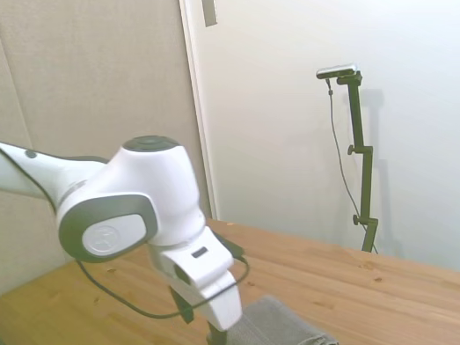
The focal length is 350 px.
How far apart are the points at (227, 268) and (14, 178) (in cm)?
30.2
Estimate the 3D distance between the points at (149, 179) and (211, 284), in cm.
15.8
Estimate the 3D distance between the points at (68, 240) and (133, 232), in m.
0.07
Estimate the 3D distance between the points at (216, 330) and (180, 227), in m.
0.18
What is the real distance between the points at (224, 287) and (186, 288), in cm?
8.4
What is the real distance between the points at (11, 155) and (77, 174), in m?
0.08
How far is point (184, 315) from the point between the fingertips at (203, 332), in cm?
4.4
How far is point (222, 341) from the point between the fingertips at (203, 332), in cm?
5.3
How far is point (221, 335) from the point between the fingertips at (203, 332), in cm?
6.2
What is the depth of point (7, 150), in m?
0.44
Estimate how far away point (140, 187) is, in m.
0.42
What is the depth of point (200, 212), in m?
0.49
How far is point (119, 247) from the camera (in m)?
0.41
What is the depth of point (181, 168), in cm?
43.7
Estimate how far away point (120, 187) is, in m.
0.41
